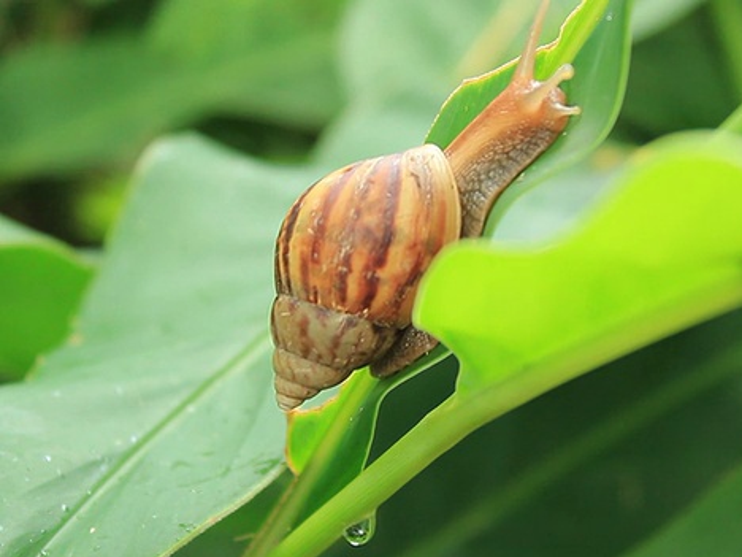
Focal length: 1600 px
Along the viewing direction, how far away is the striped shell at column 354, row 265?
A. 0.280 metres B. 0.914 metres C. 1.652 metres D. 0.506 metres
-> A. 0.280 metres
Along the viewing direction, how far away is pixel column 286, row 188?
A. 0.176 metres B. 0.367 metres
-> B. 0.367 metres
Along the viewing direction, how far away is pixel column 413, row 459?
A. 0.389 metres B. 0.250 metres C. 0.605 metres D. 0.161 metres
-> B. 0.250 metres
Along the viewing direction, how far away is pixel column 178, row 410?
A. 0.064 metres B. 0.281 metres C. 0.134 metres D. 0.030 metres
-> B. 0.281 metres
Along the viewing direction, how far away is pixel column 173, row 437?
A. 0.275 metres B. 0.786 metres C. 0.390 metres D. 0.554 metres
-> A. 0.275 metres
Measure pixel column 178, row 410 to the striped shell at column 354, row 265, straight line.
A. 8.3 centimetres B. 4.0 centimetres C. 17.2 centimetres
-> B. 4.0 centimetres
